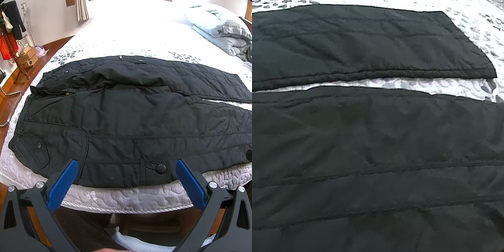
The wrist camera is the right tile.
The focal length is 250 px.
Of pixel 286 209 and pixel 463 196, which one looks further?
pixel 463 196

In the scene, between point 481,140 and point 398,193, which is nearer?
point 398,193

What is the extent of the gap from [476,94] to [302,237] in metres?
0.264

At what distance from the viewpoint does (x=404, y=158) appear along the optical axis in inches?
7.84

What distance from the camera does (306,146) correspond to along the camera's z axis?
17.9 centimetres

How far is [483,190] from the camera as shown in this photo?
0.206 meters

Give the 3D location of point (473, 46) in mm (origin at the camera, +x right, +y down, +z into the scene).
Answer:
(158, -131, 364)

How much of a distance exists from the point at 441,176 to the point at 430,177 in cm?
1.1

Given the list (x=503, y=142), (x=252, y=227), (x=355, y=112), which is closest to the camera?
(x=252, y=227)

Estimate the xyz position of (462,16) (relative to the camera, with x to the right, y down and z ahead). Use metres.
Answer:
(0.231, -0.281, 0.563)

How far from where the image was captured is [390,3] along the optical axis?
50.8cm

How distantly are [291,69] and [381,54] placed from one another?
10.2 centimetres

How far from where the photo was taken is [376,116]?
0.705 ft

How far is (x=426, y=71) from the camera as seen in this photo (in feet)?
0.934

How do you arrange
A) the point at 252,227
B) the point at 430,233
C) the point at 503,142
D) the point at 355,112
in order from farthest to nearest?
the point at 503,142
the point at 355,112
the point at 430,233
the point at 252,227

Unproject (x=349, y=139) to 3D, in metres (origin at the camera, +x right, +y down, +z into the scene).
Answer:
(-0.022, 0.011, 0.194)

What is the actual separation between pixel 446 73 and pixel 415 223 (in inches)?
7.58

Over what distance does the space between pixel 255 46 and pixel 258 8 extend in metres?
0.247

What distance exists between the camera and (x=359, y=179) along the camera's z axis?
17.7 centimetres

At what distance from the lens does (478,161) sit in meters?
0.223

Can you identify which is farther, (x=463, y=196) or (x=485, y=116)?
(x=485, y=116)

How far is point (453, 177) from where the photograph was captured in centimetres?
20.3

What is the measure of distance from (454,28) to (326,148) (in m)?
0.332
